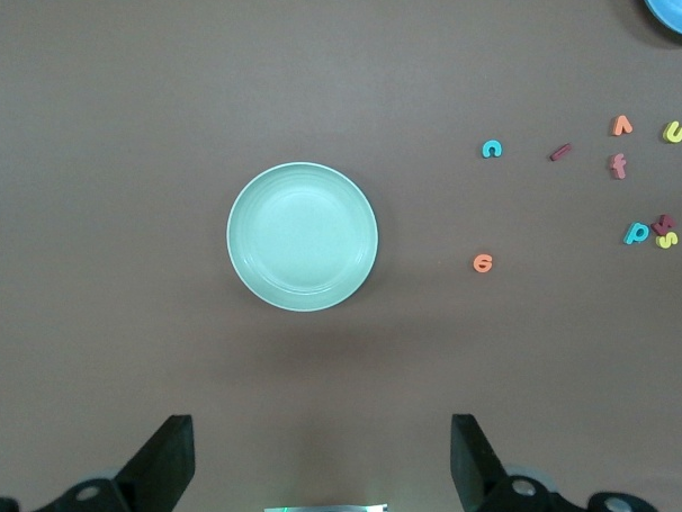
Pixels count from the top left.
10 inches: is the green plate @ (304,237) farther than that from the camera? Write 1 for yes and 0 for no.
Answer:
1
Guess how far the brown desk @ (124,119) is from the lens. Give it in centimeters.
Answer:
Looks like 56.8 centimeters.
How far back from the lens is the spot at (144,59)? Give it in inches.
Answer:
I'd estimate 21.8 inches.
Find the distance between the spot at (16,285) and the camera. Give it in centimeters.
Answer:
I'd estimate 61.4 centimeters.
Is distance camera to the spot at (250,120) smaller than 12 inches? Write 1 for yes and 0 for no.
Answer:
0
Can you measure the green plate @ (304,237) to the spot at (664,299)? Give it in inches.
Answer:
They're about 20.5 inches apart.
